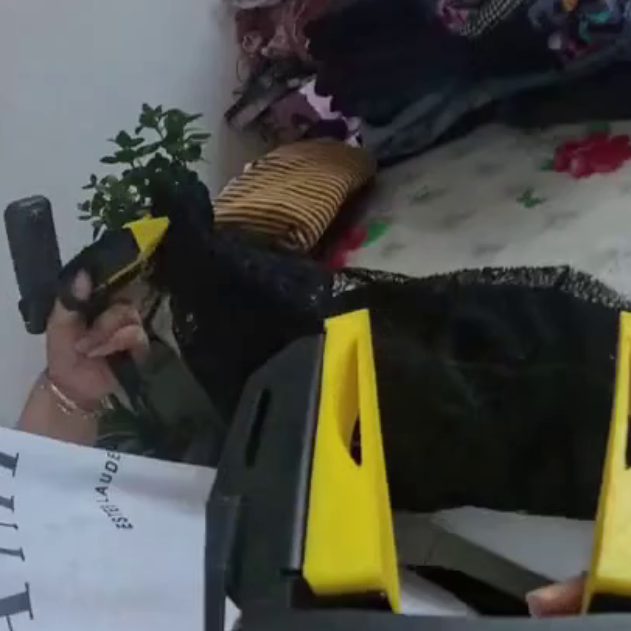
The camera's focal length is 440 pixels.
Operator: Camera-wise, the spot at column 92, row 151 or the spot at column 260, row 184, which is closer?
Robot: The spot at column 260, row 184
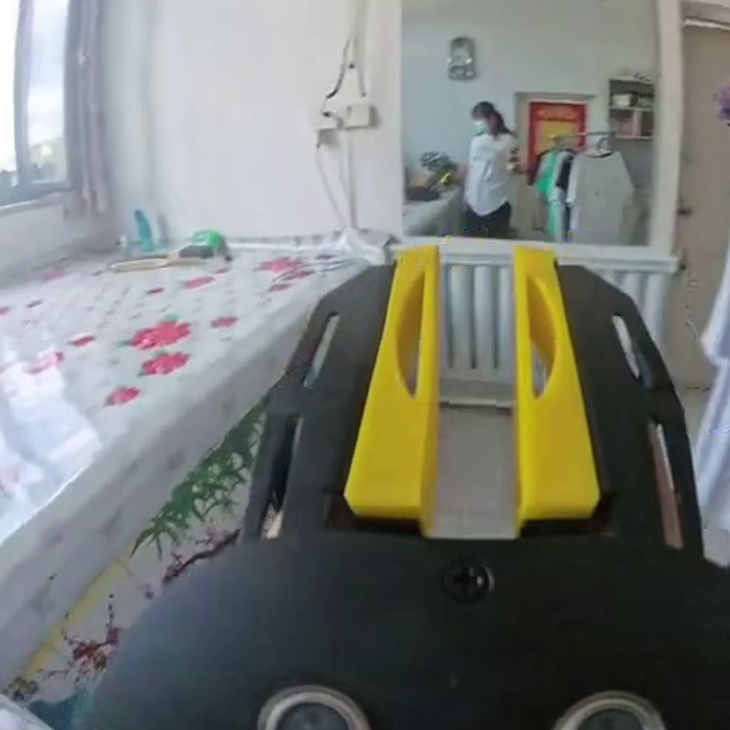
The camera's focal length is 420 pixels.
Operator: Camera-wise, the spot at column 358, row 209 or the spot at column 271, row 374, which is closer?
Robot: The spot at column 271, row 374
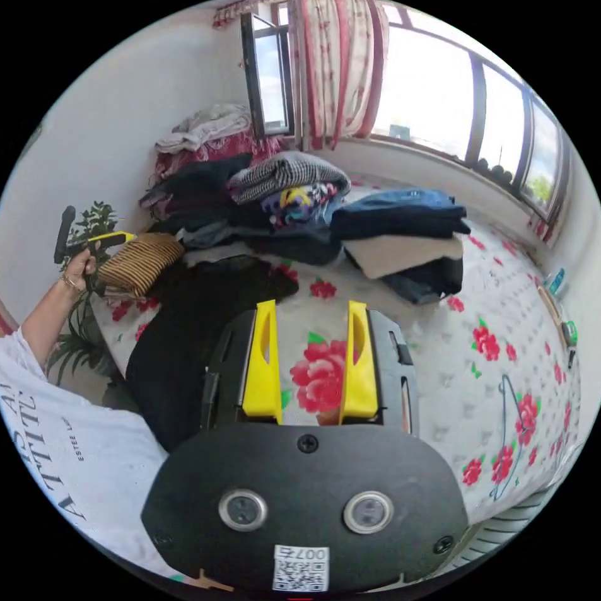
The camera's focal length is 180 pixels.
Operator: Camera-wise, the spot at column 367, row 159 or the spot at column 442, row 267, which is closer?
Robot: The spot at column 442, row 267
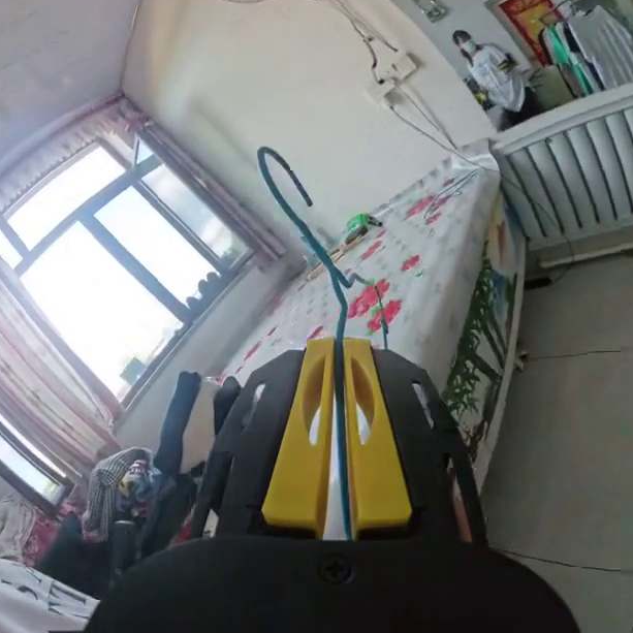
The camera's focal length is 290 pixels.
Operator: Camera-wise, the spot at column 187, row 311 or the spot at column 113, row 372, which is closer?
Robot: The spot at column 113, row 372
